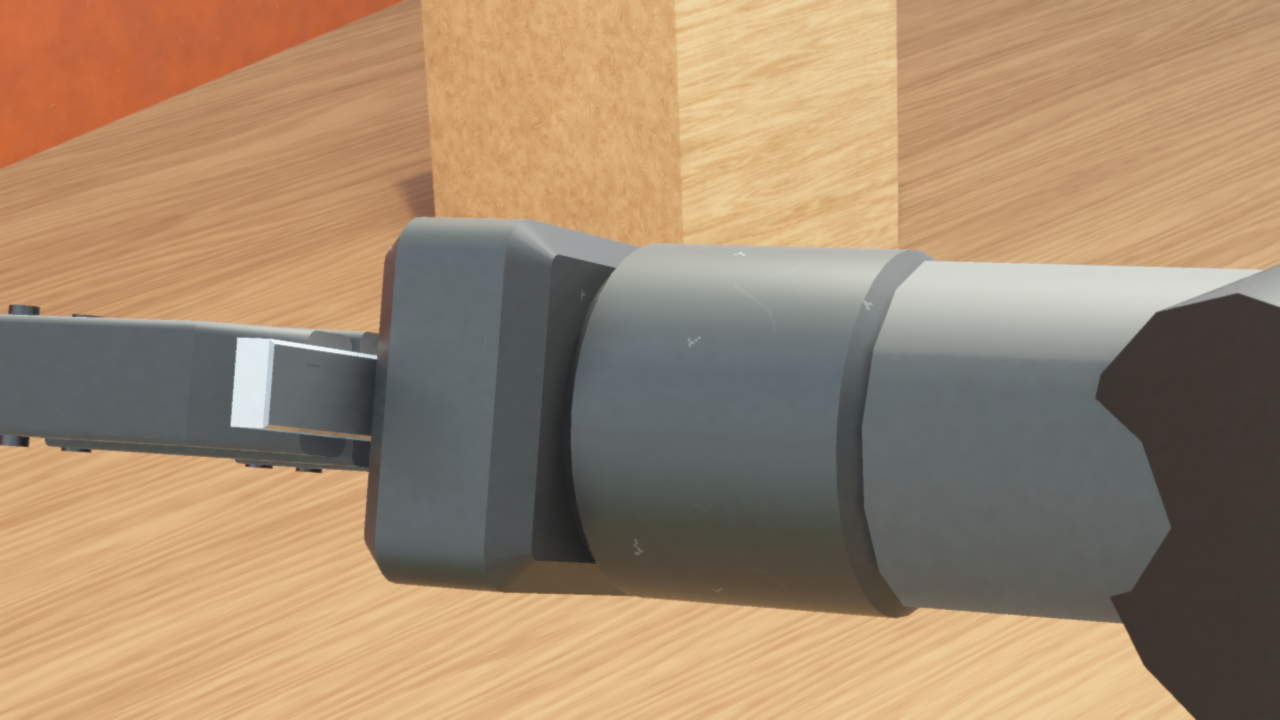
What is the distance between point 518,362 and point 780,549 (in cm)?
4.3

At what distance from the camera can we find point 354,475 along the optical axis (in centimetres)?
306.7

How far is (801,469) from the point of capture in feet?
1.345

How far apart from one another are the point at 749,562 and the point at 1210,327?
3.02 inches

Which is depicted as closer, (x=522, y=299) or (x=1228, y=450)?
(x=1228, y=450)

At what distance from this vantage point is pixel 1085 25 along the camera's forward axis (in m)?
4.413

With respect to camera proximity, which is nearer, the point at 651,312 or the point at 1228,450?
the point at 1228,450

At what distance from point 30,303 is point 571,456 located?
319.5 centimetres

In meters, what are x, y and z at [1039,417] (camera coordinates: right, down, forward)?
(0.051, 0.007, 0.397)

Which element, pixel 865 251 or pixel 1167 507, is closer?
pixel 1167 507

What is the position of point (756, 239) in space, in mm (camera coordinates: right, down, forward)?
(125, -130, 3366)

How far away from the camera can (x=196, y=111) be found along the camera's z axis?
419.9cm

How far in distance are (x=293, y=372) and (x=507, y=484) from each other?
1.28 inches

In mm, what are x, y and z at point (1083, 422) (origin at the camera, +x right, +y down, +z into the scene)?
(56, 8, 394)

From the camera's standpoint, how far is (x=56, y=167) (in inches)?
157.45

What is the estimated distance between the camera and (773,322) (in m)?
0.416

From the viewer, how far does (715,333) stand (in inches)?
16.50

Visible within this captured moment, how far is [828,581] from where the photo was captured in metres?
0.418

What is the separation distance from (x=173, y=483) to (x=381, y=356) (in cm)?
267.0

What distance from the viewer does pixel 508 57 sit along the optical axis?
11.184 feet
